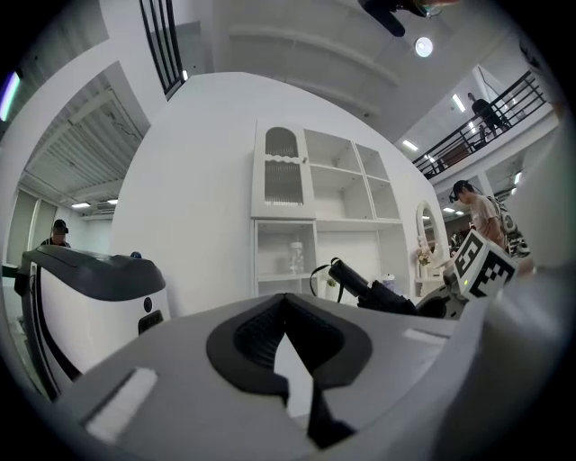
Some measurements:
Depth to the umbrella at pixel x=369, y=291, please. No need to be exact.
0.17 m
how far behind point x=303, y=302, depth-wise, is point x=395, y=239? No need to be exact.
0.75 m
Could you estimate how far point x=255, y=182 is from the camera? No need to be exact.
0.60 m
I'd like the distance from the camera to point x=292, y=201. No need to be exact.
0.62 m
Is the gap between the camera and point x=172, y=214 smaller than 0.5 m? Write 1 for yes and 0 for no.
0
